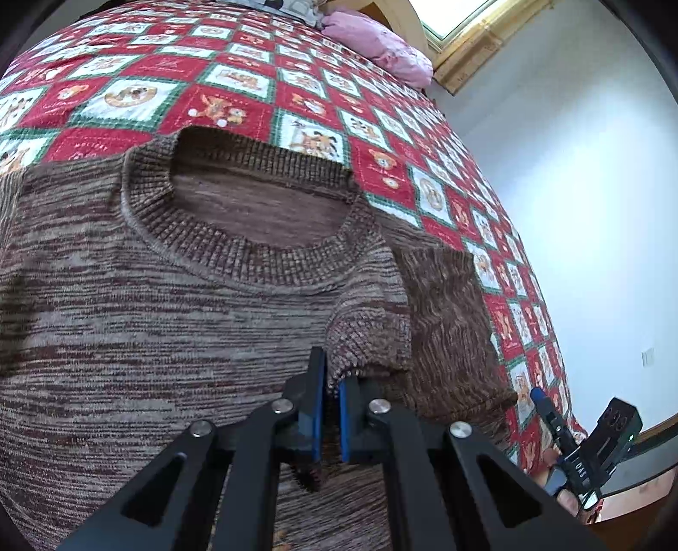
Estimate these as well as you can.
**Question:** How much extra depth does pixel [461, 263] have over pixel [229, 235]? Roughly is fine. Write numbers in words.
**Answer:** Eleven centimetres.

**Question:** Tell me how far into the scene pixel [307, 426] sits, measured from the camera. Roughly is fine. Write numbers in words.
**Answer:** Seven centimetres.

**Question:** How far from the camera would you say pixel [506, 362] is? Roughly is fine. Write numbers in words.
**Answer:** Twenty-five centimetres.

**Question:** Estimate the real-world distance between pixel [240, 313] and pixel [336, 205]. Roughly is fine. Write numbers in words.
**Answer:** Twelve centimetres.

